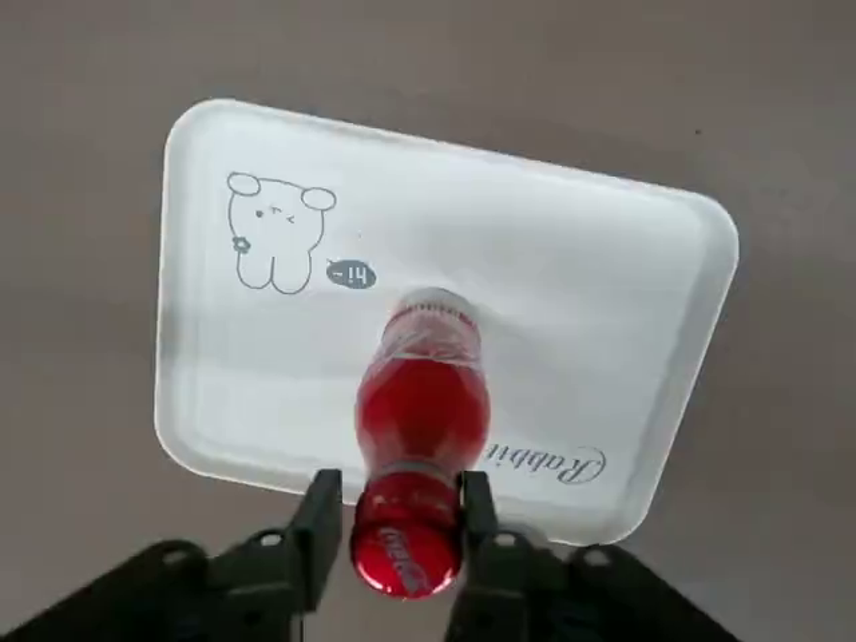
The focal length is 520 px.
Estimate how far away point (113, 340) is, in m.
0.311
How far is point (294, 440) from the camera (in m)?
0.325
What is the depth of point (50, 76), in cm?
27.0
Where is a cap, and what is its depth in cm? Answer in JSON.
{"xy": [404, 549], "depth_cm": 12.2}
